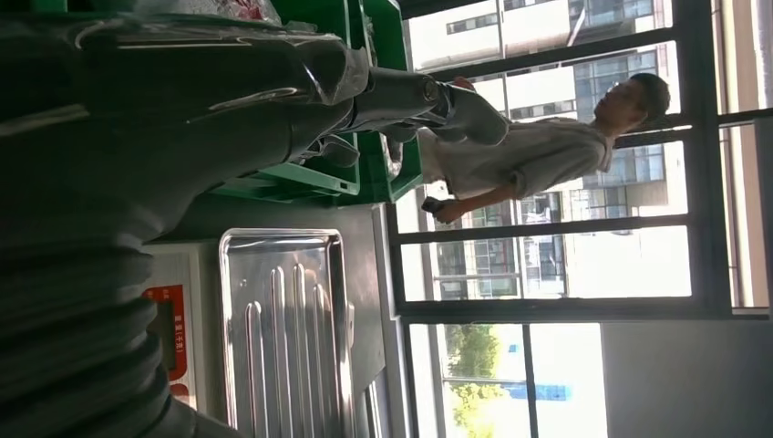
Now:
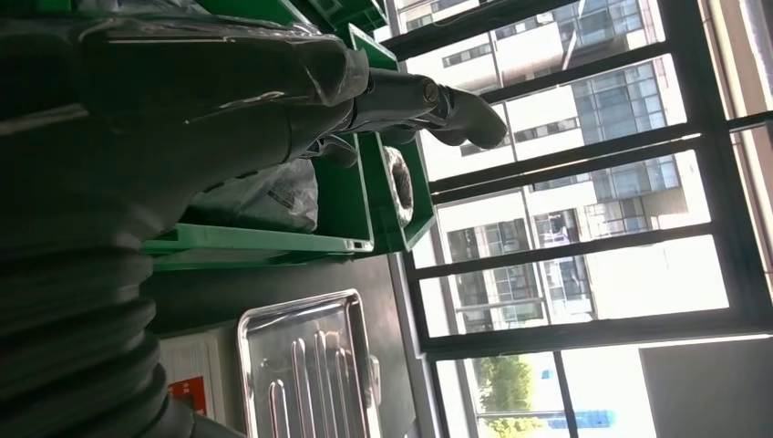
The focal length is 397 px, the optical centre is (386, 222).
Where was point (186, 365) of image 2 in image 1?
[167, 273]
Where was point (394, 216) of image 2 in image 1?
[382, 168]
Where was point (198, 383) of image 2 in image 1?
[177, 291]
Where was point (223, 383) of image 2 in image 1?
[202, 294]
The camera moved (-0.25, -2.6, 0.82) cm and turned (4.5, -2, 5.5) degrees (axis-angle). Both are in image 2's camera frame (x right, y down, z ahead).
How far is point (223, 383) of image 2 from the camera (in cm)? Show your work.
In image 1: (202, 294)
Lens distortion: small
Without the rotation = (202, 294) rotated by (-4.5, 2, -5.5) degrees = (224, 342)
Shift in y = 342 − 383 = -41 px
Pixels from centre = 342 − 222 = 120 px
Depth = (focal length × move down − pixels from centre × move ahead) / shift = (397 × (-2.6) − 120 × 0.82) / (-41) = (-1032.2 − 98.4) / (-41) = -1130.6 / (-41) = 27.6 cm
